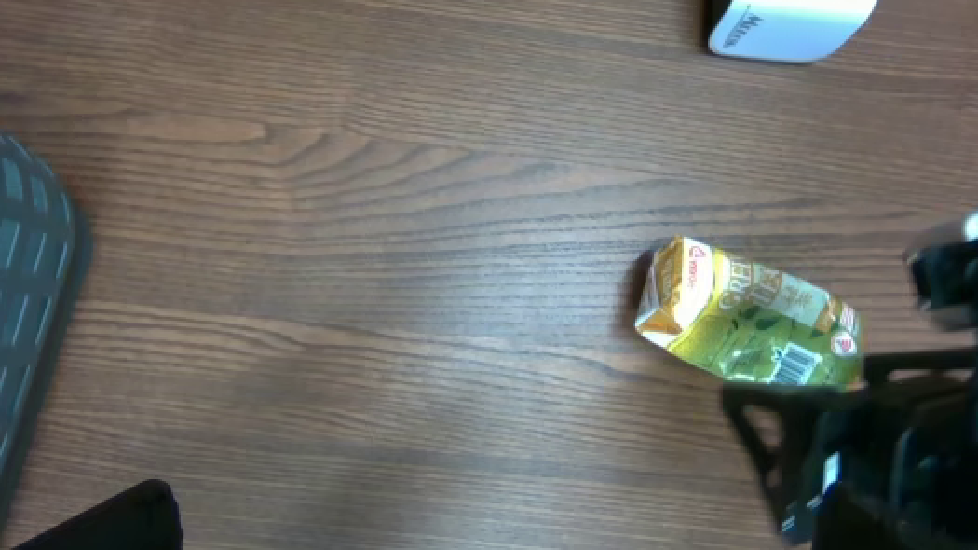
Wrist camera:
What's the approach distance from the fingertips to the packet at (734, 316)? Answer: Around 9.5 inches forward.
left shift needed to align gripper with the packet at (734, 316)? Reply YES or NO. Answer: NO.
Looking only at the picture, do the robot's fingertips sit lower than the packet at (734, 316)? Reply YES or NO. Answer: YES.
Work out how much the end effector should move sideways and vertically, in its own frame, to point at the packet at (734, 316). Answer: Go 5.7 inches right and 3.5 inches down.
